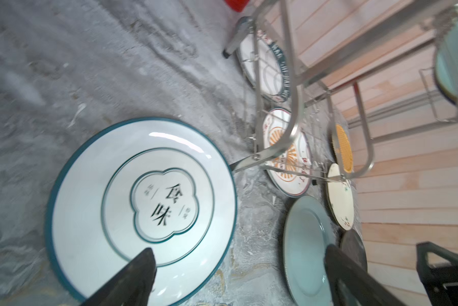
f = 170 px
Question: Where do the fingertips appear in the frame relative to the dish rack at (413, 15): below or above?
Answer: below

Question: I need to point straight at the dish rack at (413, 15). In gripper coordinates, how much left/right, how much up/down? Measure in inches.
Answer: right by 5.1in and up by 4.7in

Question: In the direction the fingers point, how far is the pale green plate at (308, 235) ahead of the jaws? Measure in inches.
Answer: 8.5in

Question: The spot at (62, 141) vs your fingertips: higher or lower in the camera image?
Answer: higher

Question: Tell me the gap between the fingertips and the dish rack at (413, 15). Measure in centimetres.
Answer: 20.0cm

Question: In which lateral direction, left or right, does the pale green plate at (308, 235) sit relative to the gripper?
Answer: right

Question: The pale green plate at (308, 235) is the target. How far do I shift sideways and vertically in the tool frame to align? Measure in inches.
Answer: right by 6.4in and down by 9.4in

